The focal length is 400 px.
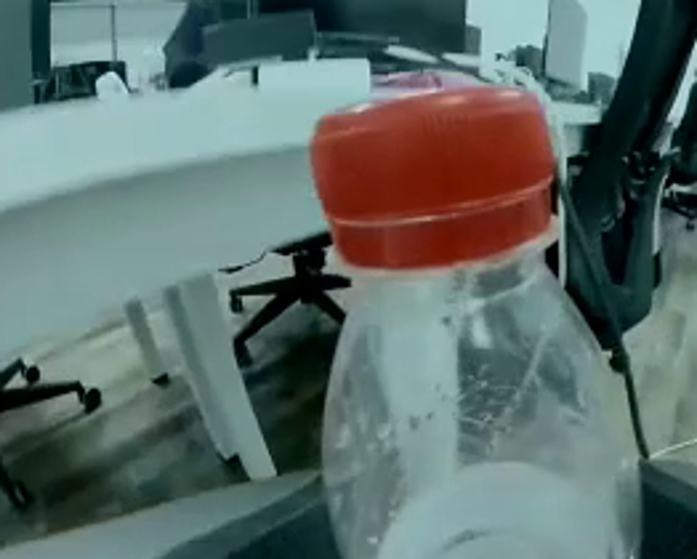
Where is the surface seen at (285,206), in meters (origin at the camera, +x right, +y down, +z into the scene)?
(-0.032, -0.036, 0.204)

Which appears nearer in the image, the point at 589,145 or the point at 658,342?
the point at 589,145

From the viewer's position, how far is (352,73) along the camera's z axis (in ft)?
1.095

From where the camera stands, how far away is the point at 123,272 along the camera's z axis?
0.522ft

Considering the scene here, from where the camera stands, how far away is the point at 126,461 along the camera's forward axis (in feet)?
3.275

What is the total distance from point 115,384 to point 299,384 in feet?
2.101

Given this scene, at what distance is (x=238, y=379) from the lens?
0.809m

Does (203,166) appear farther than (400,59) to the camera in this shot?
No

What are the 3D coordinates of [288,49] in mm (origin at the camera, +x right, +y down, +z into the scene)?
(-57, -185, 313)

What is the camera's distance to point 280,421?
1.080 meters

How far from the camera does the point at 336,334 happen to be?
56.99 inches

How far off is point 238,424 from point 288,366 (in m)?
0.485

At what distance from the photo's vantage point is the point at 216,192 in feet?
0.572

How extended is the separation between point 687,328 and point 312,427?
1.332 meters

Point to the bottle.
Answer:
(474, 485)

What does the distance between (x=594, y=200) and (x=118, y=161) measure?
0.627m

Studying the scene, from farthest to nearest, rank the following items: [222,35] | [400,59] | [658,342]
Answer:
[658,342], [400,59], [222,35]

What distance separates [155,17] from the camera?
303.8cm
